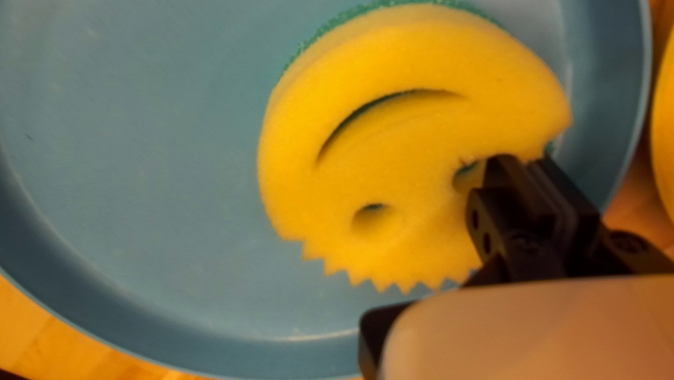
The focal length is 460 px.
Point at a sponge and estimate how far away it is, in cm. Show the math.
Pixel: (399, 155)
Opposite edges: (323, 261), (478, 17)
Span in pixels = sqrt((478 - 323)^2 + (261 - 17)^2) = 289 px
True span ≈ 9.6 cm
Distance = focal length * true span / span in pixels = 460 * 9.6 / 289 = 15.3 cm
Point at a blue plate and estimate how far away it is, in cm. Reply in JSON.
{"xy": [77, 129], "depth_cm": 17.8}
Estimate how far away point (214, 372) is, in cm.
22.6
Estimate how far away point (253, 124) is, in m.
0.181
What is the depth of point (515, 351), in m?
0.068
